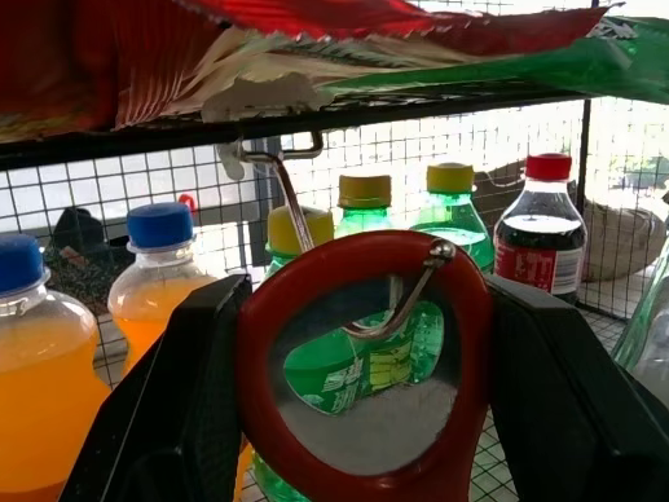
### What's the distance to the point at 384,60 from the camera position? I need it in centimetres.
8.3

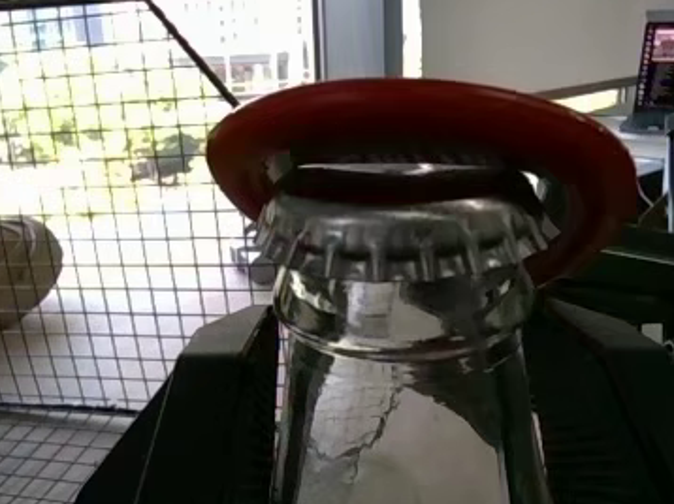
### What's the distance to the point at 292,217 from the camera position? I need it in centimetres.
7.9

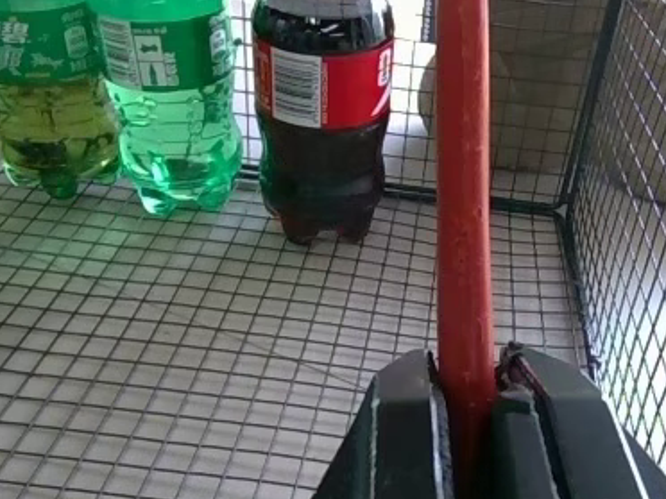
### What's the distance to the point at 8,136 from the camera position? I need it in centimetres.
34.6

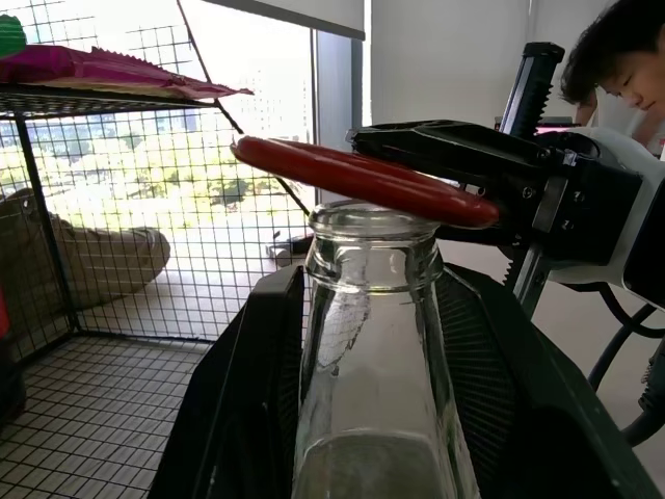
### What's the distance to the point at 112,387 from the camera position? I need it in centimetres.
31.6

